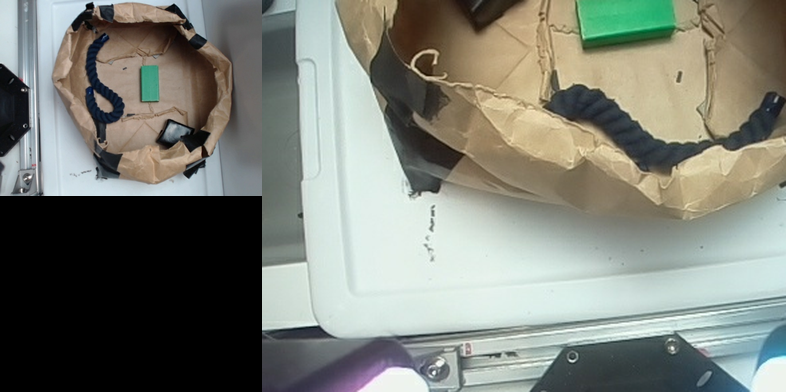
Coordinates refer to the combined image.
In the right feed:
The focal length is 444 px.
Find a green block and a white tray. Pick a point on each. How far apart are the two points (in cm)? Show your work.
Green block: at (627, 16), depth ≈ 27.8 cm
White tray: at (610, 269), depth ≈ 28.5 cm
Difference in the image plane ≈ 16.2 cm
Depth difference = 28.5 - 27.8 = 0.7 cm
Straight-line distance = √(difference in the image plane² + depth difference²) = √(16.2² + 0.7²) = 16.2 cm
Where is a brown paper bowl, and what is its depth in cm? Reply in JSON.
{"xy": [610, 183], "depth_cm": 17.8}
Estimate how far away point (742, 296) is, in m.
0.28
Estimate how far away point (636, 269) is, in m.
0.28
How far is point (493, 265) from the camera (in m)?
0.29
